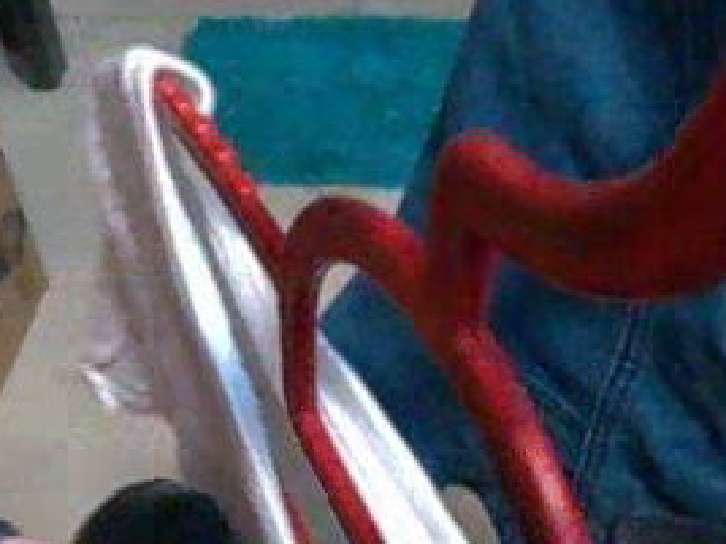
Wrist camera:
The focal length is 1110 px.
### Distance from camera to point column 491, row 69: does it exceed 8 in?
Yes.

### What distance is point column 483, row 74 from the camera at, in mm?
About 394 mm.

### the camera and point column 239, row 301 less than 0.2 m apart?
Yes.

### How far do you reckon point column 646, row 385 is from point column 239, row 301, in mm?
About 249 mm.

